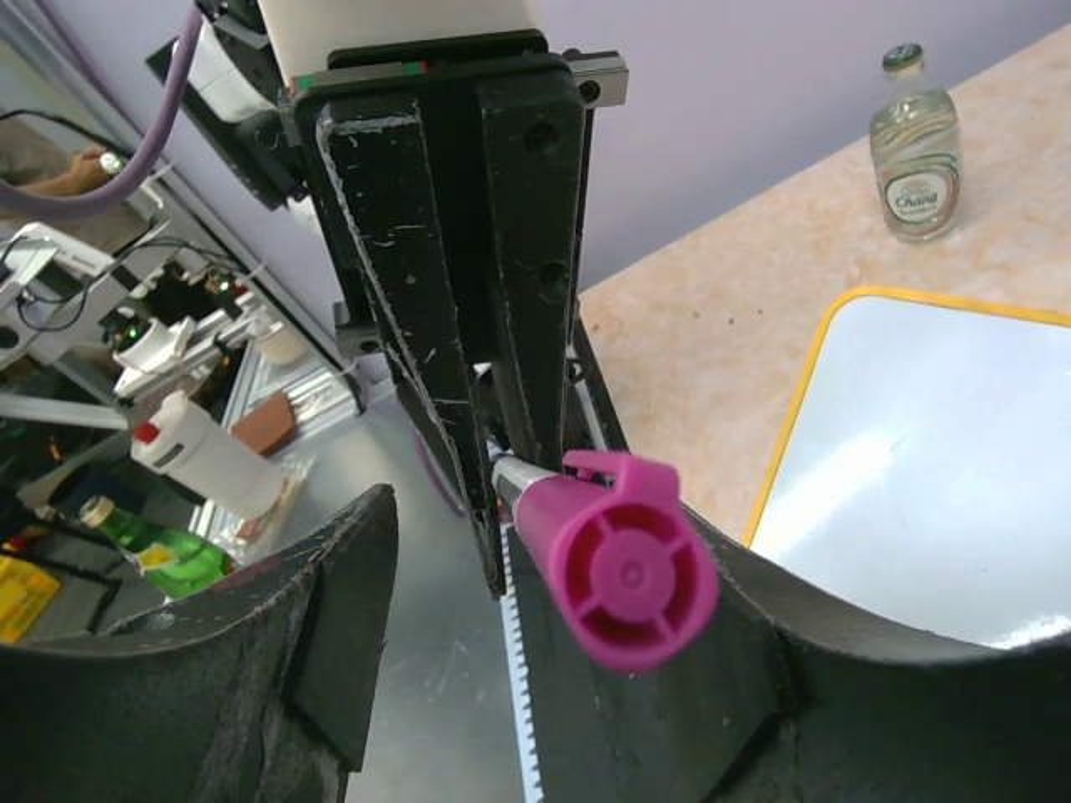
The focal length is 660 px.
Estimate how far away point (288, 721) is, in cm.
8.7
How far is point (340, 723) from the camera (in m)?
0.106
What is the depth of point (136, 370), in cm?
133.1
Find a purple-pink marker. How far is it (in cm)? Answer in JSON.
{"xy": [626, 567], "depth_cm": 4.7}
